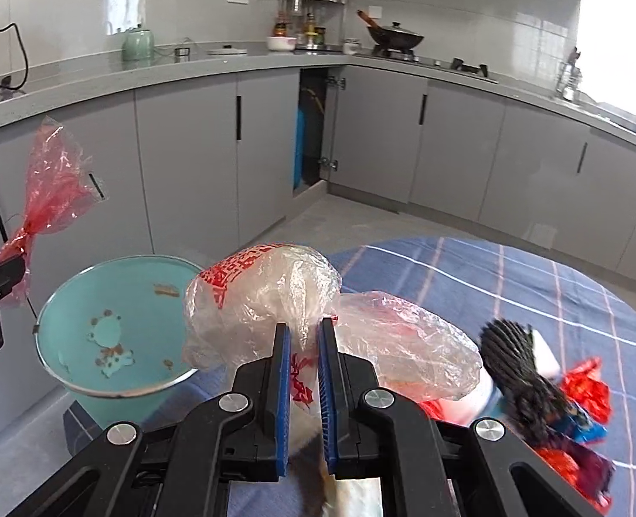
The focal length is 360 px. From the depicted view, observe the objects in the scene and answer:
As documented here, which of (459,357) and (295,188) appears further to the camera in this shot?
(295,188)

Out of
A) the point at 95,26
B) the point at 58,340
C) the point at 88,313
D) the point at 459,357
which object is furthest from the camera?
the point at 95,26

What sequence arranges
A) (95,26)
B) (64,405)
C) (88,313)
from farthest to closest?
(95,26)
(64,405)
(88,313)

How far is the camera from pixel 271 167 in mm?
1380

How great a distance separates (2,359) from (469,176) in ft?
6.299

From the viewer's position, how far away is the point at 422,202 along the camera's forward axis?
1819mm

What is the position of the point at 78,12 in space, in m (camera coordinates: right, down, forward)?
(-0.845, -0.874, 0.853)

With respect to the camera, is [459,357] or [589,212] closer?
[459,357]

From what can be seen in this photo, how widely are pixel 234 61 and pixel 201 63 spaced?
0.142 m

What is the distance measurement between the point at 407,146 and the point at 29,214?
1.734 meters

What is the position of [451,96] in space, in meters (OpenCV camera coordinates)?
(0.630, -0.740, 1.482)

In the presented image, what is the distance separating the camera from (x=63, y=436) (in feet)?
2.266

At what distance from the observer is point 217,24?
1.485 meters

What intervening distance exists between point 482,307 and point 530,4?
2.127m

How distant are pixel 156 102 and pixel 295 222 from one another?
40.58 inches

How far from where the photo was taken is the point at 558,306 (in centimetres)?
38.6

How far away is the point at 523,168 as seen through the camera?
1.484m

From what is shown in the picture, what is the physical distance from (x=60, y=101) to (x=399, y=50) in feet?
5.541

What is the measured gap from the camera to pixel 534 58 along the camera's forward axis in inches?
63.00

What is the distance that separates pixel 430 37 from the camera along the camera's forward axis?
71.37 inches

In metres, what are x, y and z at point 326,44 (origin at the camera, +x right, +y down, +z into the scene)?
(0.074, -1.407, 2.096)

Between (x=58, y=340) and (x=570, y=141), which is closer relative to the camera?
(x=58, y=340)

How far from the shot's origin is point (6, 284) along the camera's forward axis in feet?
0.482
